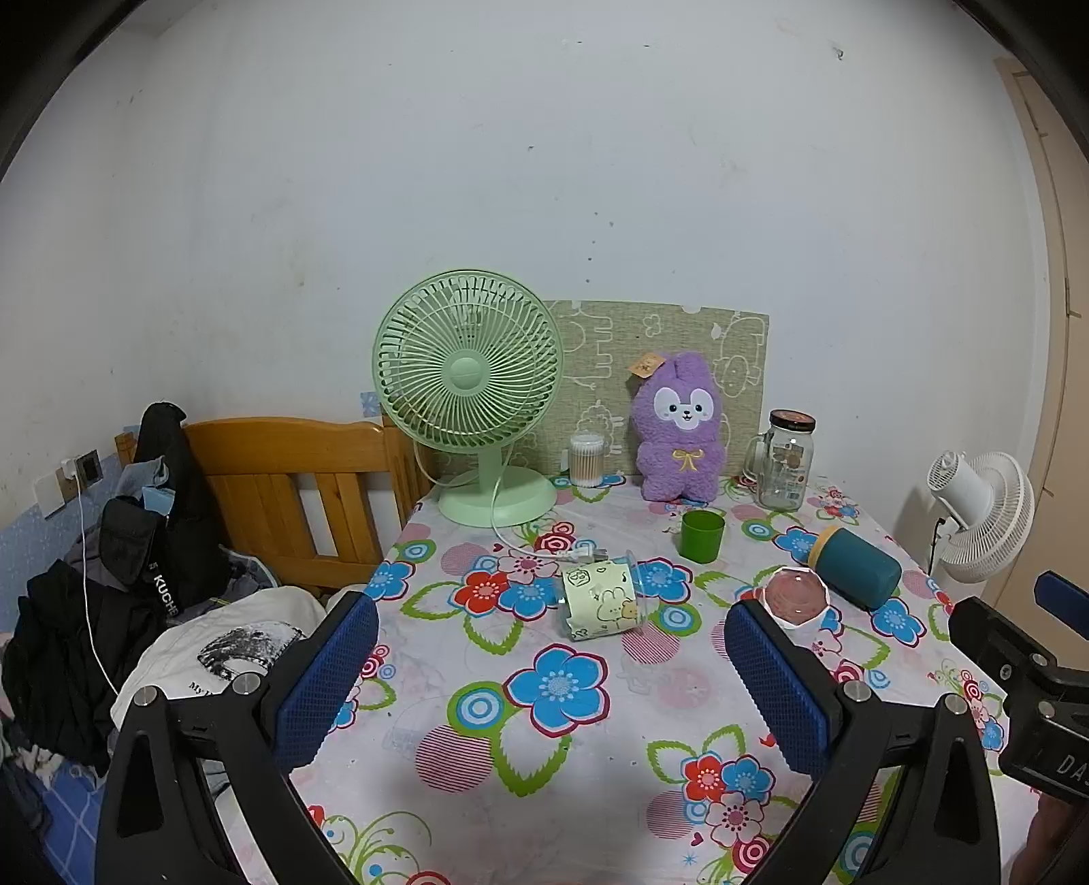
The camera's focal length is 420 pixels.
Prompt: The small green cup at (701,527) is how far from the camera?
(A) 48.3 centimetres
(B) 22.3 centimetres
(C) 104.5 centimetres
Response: A

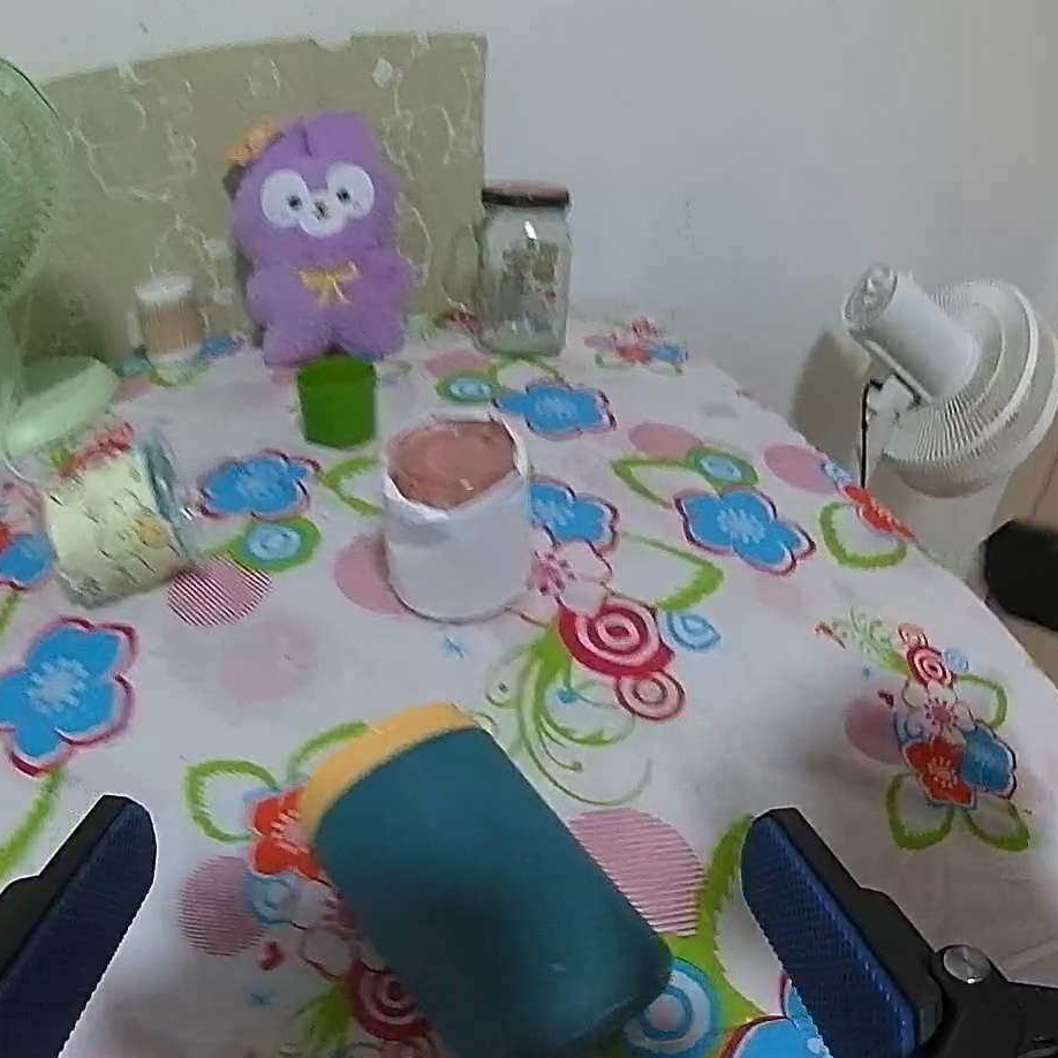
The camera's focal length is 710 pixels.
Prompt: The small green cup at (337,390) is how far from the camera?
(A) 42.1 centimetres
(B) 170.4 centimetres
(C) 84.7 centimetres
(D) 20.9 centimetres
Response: A

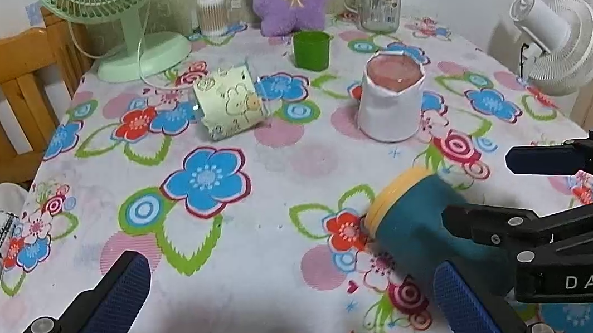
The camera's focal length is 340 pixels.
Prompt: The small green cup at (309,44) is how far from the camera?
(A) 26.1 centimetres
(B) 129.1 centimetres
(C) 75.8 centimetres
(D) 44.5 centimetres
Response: D

